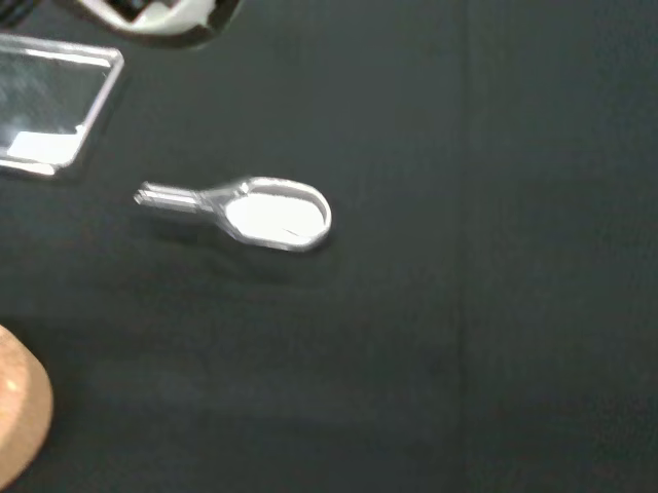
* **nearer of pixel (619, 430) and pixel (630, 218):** pixel (619, 430)
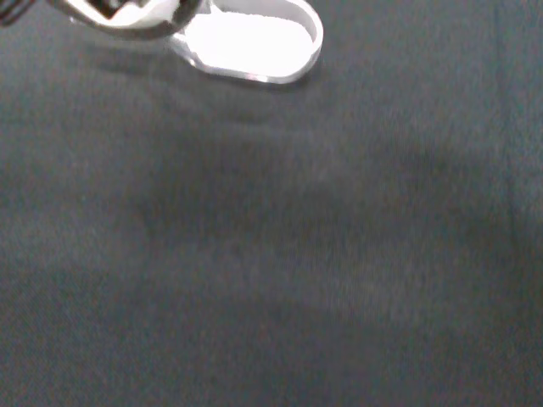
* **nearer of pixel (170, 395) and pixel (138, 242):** pixel (170, 395)
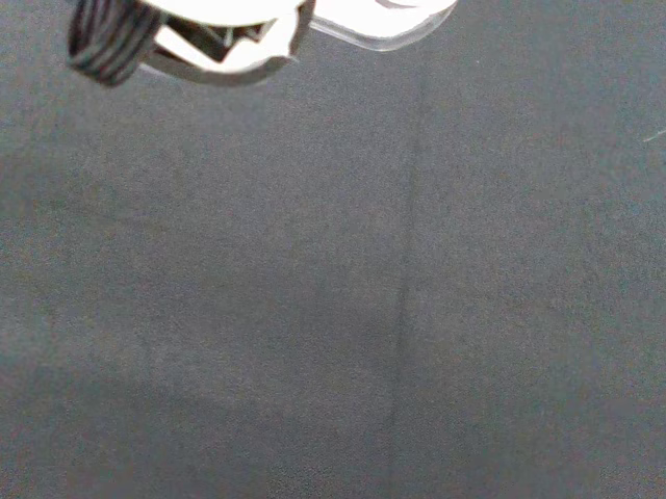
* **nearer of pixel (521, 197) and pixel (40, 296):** pixel (40, 296)
